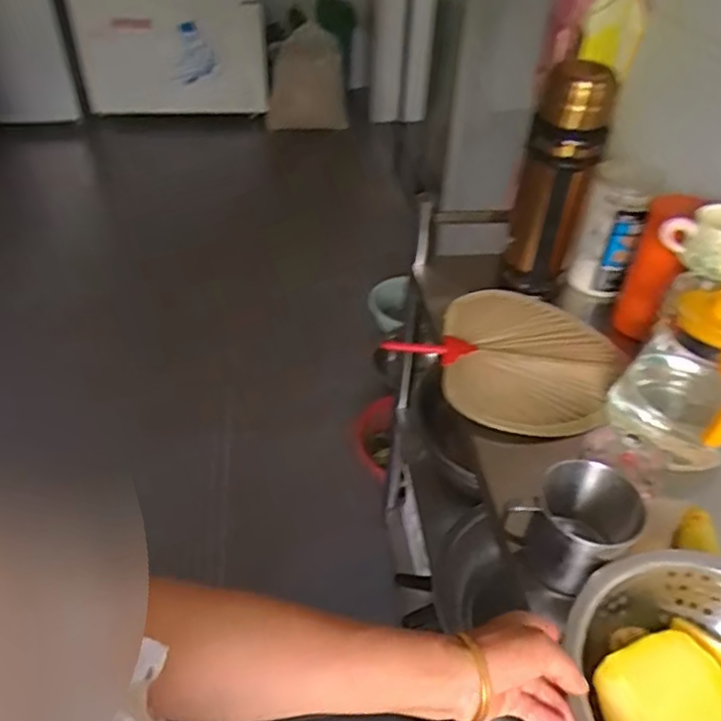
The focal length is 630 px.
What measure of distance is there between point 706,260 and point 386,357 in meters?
1.339

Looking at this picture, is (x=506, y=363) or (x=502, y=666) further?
(x=506, y=363)

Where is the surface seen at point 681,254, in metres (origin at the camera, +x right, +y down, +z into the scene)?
(0.422, -0.140, 0.820)

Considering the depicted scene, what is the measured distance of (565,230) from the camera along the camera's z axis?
1.004 m

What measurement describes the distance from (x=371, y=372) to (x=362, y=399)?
0.318 ft

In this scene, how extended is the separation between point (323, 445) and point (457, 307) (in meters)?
0.817

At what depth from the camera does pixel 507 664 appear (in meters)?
0.432

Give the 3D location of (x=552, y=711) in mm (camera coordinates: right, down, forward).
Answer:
(151, 276, 492)

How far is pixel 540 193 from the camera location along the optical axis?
0.976 meters

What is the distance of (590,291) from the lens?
1070mm

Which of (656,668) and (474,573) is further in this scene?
(474,573)

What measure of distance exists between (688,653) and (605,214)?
667mm

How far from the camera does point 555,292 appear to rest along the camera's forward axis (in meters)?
1.096

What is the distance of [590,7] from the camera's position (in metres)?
1.019

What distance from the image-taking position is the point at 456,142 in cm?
252.3

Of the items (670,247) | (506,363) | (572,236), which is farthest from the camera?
(572,236)

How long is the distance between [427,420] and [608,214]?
539 millimetres

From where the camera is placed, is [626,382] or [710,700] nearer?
[710,700]

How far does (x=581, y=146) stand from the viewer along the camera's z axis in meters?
0.911

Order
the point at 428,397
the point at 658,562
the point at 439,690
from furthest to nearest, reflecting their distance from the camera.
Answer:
the point at 428,397, the point at 658,562, the point at 439,690

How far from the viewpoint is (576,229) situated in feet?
3.354

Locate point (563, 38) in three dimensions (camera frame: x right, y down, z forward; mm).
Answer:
(342, -544, 1055)

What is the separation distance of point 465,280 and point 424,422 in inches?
12.53
